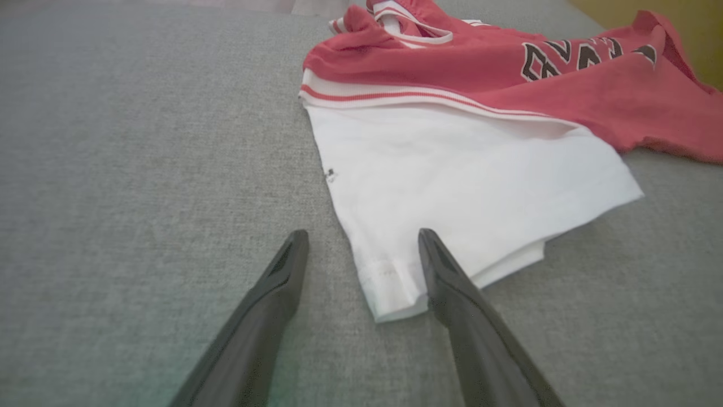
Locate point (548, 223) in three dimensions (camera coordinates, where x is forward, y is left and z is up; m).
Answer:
(0.111, -0.076, -0.003)

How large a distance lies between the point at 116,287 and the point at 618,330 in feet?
0.58

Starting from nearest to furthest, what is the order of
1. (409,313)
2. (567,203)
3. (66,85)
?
(409,313) → (567,203) → (66,85)

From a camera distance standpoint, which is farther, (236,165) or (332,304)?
(236,165)

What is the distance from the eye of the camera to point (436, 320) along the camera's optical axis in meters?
0.09

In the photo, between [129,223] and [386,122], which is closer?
[129,223]

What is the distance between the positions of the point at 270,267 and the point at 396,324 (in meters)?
0.04

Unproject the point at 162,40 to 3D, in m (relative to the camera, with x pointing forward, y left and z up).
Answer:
(0.186, 0.139, 0.123)

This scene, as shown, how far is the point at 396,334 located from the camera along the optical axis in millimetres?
89

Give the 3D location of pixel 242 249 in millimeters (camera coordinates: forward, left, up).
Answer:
(98, 42, -12)

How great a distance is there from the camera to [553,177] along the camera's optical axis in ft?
0.41

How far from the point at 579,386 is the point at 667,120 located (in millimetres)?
205

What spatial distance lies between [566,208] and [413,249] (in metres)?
0.07

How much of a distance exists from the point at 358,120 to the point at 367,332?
103mm

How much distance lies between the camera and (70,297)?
0.08 m

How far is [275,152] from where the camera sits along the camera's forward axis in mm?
127

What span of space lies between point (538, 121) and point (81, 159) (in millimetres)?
218

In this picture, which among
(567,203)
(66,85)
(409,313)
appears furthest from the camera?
(66,85)

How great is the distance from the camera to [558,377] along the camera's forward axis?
0.09m

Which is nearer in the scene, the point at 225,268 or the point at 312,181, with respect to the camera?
the point at 225,268

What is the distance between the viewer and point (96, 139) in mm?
120

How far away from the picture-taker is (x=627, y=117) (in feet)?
0.57

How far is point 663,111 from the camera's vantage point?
0.18m
